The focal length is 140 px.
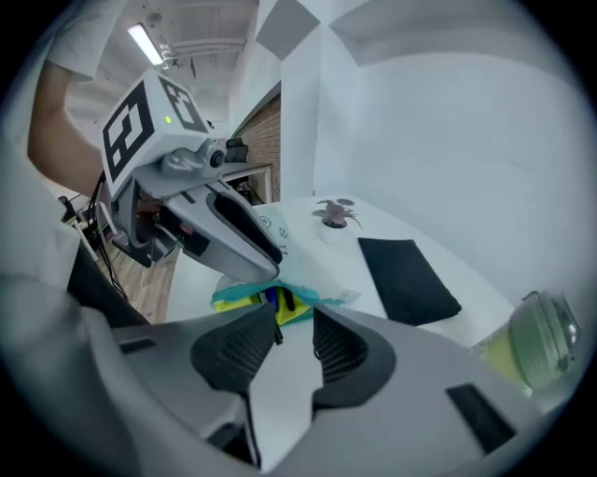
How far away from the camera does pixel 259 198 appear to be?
2.442 meters

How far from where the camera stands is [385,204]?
0.477m

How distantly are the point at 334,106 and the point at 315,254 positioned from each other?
57.9 cm

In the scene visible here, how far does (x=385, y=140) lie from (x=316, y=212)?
440 millimetres

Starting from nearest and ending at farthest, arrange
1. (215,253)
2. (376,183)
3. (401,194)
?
(215,253)
(401,194)
(376,183)

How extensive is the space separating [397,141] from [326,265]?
0.498m

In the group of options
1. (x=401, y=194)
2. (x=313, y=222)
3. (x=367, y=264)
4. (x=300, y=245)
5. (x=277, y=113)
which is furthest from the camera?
(x=277, y=113)

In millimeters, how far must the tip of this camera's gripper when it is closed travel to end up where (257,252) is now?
46

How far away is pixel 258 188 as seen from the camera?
7.256ft

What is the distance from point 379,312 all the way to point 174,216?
248mm

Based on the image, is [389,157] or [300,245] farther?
[389,157]

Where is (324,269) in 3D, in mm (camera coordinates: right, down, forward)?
(45, 60, 233)

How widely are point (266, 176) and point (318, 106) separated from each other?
136.3cm

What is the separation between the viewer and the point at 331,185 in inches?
24.54

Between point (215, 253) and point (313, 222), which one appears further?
point (313, 222)

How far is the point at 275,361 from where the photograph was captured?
120 mm

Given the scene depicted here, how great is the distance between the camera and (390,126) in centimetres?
37.4

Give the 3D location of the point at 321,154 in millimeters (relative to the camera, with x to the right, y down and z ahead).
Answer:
(97, -329, 527)

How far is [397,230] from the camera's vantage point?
0.348 m

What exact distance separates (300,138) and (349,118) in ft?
0.770

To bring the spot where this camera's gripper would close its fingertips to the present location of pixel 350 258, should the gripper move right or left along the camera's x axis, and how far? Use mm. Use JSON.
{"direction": "right", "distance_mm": 107}

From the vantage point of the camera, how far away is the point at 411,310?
0.509 ft

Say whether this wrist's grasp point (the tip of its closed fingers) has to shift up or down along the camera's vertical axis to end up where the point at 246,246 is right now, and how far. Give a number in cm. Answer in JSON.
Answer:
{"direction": "up", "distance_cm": 4.4}

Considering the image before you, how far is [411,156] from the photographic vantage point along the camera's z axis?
1.148ft

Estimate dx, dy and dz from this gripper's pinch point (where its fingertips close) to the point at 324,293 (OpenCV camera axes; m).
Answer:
(0.046, 0.034, 0.087)

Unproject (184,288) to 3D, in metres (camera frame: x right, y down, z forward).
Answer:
(-0.181, 0.086, 0.181)

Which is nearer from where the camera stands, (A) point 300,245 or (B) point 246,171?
(A) point 300,245
